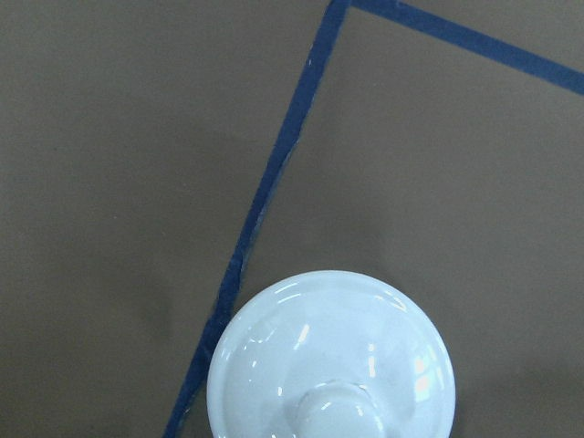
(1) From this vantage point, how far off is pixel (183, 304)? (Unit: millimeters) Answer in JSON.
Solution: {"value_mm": 195}
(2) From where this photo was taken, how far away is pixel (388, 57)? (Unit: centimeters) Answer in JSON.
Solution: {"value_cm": 19.3}
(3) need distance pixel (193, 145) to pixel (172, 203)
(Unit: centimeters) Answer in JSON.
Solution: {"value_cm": 2.9}
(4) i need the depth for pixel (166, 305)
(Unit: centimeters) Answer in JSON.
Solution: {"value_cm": 19.5}
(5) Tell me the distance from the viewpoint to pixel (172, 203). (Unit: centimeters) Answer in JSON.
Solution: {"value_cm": 19.6}
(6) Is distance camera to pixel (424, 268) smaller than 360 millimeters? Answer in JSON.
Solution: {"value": true}
